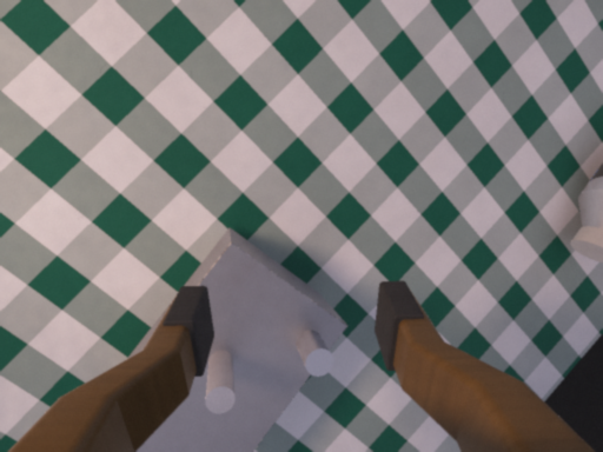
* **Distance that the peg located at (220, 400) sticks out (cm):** 3.2
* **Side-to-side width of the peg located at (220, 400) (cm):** 1.2
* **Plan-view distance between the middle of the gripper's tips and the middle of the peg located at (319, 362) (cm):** 4.6
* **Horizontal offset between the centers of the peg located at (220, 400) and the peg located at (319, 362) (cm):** 4.7
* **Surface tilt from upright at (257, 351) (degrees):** 90
